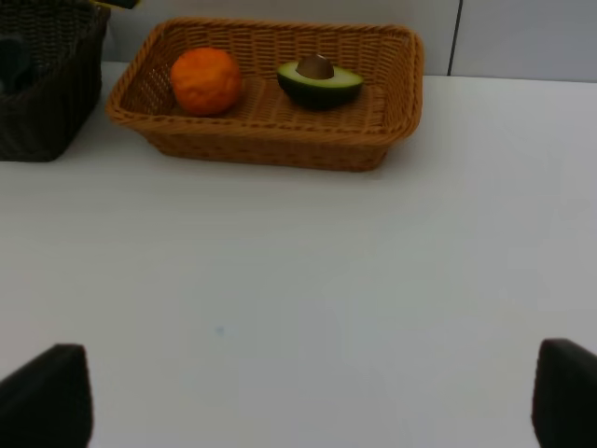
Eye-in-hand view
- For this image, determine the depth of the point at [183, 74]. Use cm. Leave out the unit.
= 56.9
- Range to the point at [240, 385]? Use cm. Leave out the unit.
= 40.2
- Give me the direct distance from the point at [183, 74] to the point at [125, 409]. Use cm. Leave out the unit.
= 33.1
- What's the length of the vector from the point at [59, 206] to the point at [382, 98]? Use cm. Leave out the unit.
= 35.3
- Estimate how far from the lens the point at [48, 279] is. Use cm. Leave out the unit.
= 47.9
